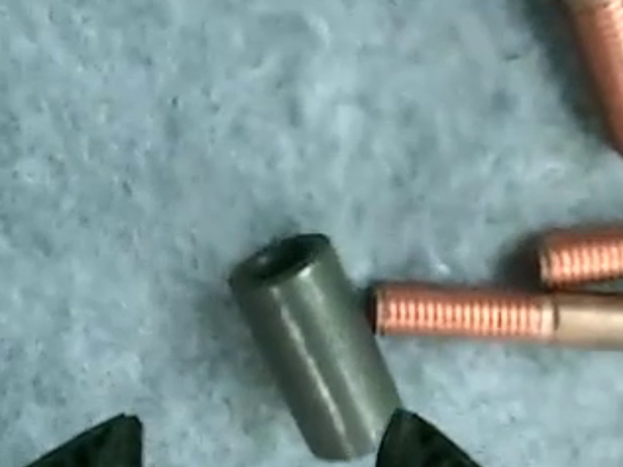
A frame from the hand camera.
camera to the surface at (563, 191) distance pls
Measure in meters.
0.153
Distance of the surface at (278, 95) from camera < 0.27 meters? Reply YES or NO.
YES
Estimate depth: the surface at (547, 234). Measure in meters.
0.155
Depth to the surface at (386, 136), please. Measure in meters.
0.146
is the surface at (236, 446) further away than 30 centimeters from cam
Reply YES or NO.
NO
